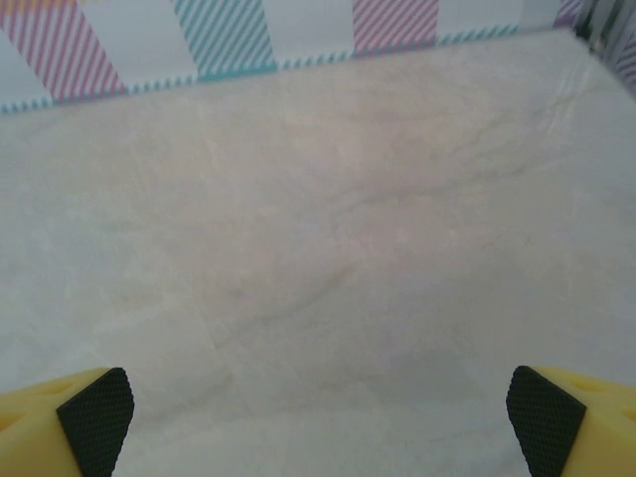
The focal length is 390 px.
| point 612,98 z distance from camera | 307 mm |
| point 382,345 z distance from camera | 213 mm |
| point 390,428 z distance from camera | 188 mm |
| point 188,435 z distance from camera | 198 mm |
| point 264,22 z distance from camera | 380 mm |
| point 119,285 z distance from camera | 261 mm |
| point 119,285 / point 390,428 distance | 192 mm |
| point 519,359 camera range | 199 mm |
